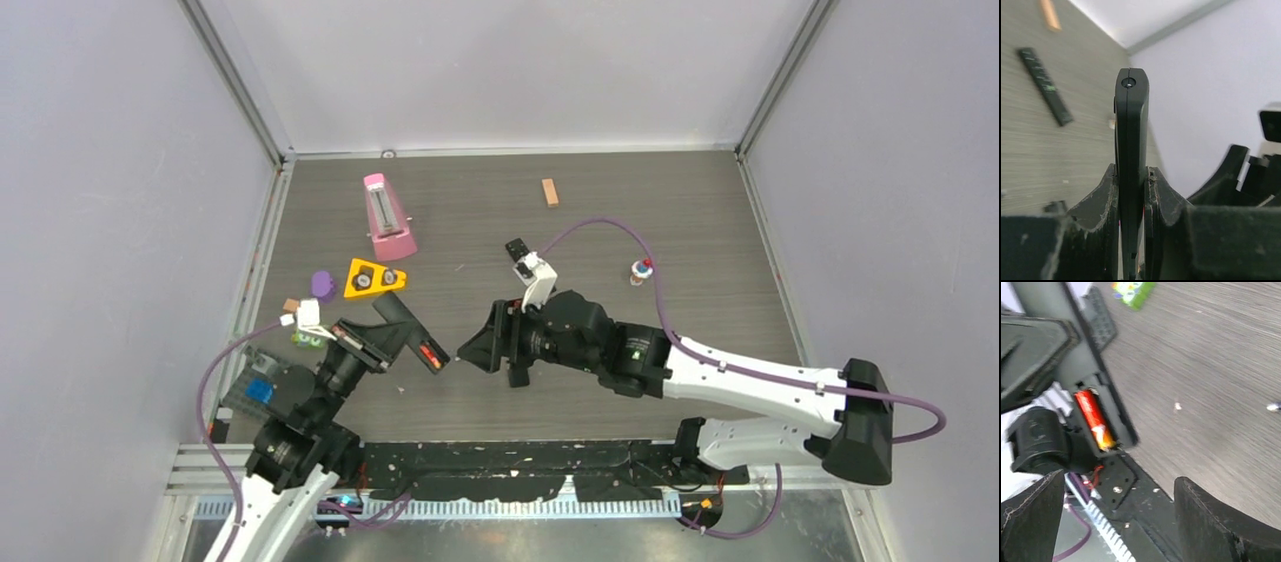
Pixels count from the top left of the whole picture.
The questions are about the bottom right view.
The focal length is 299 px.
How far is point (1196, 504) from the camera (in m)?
0.104
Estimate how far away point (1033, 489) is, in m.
0.117
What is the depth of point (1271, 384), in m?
0.317
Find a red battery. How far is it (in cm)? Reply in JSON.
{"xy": [1094, 418], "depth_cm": 20.3}
